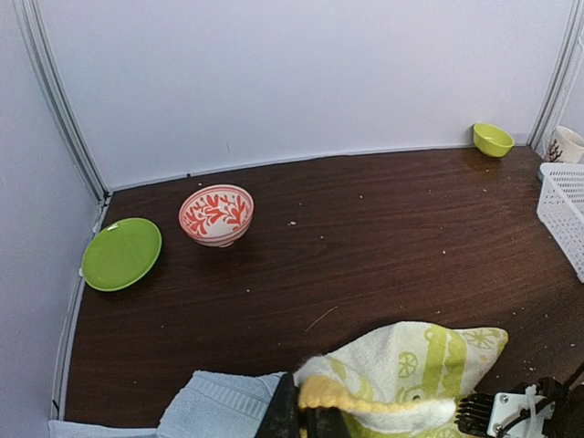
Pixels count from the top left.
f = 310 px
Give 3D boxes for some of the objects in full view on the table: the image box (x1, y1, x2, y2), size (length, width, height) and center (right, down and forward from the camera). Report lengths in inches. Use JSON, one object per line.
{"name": "green plate", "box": [82, 218, 162, 292], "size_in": [5.5, 5.3, 0.7], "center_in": [-11.1, 2.3, 17.8]}
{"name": "red and white bowl", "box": [179, 184, 254, 247], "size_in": [4.5, 4.4, 2.3], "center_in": [-4.6, 0.3, 18.4]}

